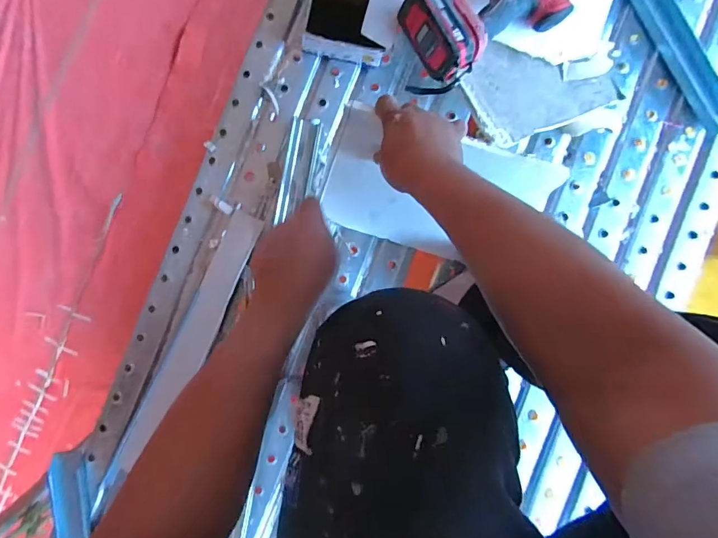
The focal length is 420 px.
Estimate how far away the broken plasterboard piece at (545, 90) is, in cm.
63.3
